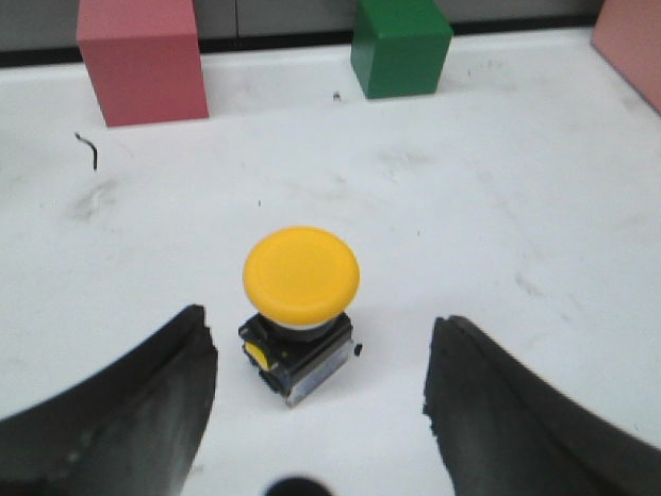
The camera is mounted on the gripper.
[request] Is point 367,340 nearer than 0.2 meters to the camera or not? Write 1 for yes and 0 for no.
[reply] 0
[request] How far is point 653,293 from where the picture was taken? Give it in metres.
[reply] 0.265 meters
[request] Point 180,485 or point 28,361: which one is nearer the camera?
[reply] point 180,485
[request] Is the gap between the camera and point 25,384 smaller than 0.1 meters? Write 1 for yes and 0 for no.
[reply] 0
[request] How far is it from point 180,485 over to point 28,361? Give it in metres.
[reply] 0.155 meters
[request] From the camera, how far is point 452,399? Give it in metres.
[reply] 0.104 meters
